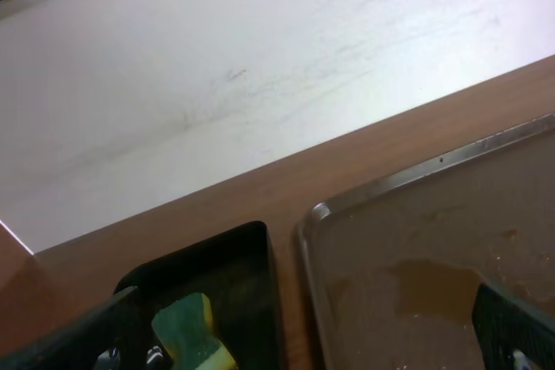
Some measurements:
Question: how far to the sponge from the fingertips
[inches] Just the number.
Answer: 10.3

